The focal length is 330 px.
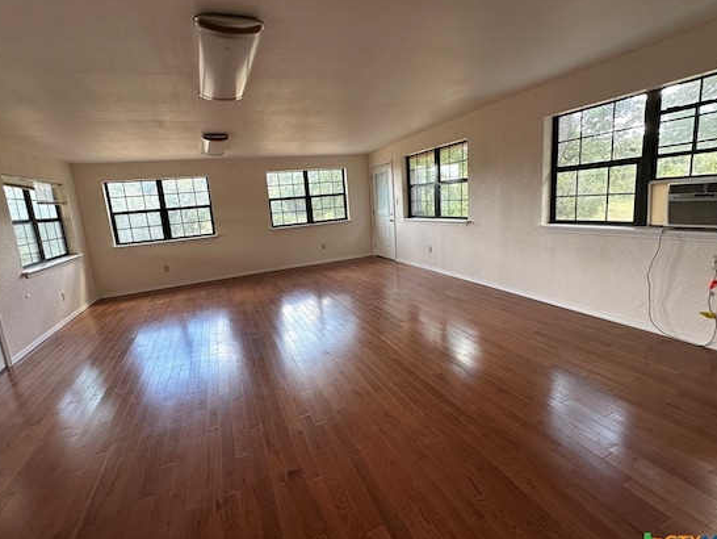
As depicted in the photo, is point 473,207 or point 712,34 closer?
point 712,34

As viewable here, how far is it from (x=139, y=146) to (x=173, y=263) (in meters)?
2.46

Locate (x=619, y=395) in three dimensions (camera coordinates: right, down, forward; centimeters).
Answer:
(172, 83, 234)

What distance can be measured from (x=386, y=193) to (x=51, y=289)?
5907 millimetres

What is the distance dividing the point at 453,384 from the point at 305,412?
3.66 feet

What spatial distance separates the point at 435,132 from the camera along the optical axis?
17.5 feet

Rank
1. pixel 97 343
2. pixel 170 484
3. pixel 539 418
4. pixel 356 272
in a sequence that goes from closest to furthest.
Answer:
pixel 170 484, pixel 539 418, pixel 97 343, pixel 356 272

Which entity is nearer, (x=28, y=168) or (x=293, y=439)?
(x=293, y=439)

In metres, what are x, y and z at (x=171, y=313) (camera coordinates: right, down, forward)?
(-2.77, 0.64, 4.68)

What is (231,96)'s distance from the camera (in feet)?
7.62

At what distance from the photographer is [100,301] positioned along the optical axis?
554 centimetres

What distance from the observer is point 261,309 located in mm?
4581

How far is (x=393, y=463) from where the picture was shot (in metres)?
1.86

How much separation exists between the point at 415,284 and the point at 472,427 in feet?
10.8

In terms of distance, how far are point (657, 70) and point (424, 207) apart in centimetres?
365

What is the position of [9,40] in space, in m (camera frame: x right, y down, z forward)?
(-1.95, -1.28, 1.66)

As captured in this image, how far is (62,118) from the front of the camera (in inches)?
118

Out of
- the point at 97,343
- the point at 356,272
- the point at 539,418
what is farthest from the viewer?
the point at 356,272

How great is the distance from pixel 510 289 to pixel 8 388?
555 centimetres

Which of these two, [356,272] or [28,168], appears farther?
[356,272]

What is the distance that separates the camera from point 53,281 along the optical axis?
424 centimetres

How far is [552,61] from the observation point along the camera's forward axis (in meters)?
2.92

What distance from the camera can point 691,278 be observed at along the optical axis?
9.43 feet
